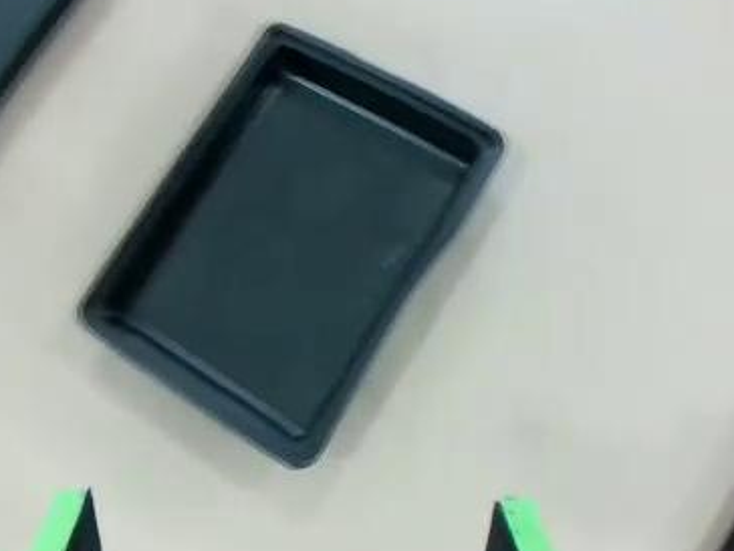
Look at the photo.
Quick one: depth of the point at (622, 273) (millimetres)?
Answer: I'd estimate 361 millimetres.
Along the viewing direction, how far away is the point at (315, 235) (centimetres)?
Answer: Somewhere near 37.0 centimetres.
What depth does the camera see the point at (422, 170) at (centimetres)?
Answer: Close to 37.6 centimetres.
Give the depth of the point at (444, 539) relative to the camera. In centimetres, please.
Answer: Estimated at 33.6 centimetres.
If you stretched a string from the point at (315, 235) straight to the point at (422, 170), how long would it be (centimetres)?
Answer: Around 6.5 centimetres.
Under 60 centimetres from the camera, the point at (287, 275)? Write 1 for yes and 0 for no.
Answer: 1
